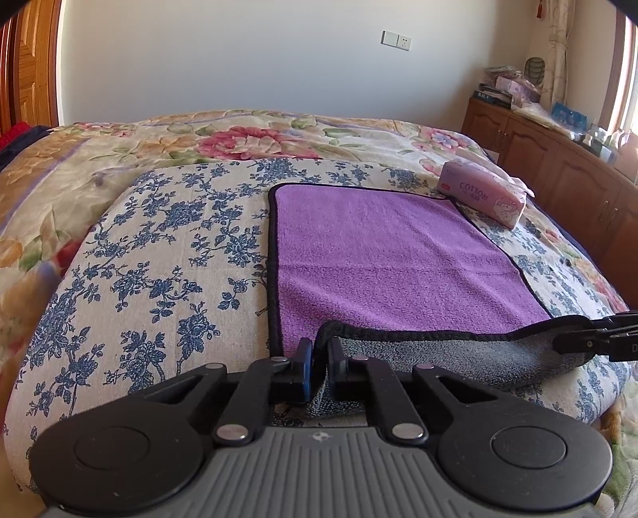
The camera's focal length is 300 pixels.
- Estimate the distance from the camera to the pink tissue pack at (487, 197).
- 419 mm
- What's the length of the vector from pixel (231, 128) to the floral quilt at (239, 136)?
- 58 mm
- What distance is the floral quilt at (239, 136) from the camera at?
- 622 mm
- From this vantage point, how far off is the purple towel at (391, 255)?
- 284 mm
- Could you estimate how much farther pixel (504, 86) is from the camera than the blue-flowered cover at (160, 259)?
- 989 mm
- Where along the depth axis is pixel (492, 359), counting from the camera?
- 179 mm
